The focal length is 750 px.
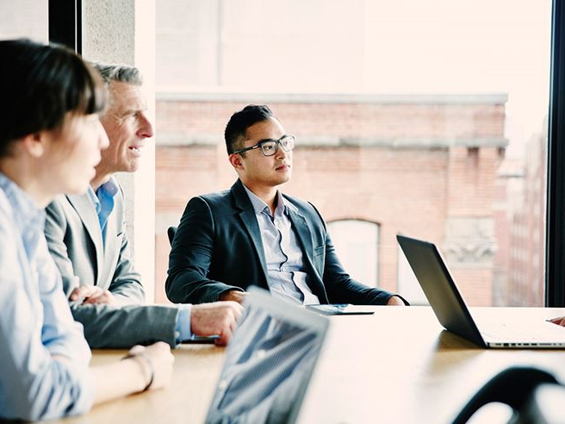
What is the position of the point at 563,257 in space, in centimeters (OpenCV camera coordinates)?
(140, 23, 377)

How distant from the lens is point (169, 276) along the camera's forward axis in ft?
9.59

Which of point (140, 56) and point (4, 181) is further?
point (140, 56)

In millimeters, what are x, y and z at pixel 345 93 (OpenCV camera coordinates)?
(636, -1190, 7528)

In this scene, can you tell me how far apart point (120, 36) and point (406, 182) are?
17.7 feet

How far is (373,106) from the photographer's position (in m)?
7.95

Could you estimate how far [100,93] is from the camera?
126 centimetres

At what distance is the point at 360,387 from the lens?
55.4 inches

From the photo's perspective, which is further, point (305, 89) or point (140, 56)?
point (305, 89)

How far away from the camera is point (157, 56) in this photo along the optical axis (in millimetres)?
6578

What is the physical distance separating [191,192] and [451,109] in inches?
117

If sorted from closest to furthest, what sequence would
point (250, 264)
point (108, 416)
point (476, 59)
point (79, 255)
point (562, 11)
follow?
point (108, 416), point (79, 255), point (250, 264), point (562, 11), point (476, 59)

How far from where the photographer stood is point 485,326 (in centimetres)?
208

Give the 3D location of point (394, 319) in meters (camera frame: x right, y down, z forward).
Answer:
(0.33, 0.31, 2.20)

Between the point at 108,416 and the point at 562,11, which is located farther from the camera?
the point at 562,11

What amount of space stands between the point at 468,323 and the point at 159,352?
0.80 m

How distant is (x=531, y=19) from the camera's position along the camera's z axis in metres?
4.72

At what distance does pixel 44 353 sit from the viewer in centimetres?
111

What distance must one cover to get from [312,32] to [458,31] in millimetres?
1315

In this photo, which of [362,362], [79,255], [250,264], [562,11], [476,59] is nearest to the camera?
[362,362]

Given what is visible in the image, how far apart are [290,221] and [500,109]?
4.86 m

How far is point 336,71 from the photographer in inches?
279

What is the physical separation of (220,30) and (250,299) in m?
6.25
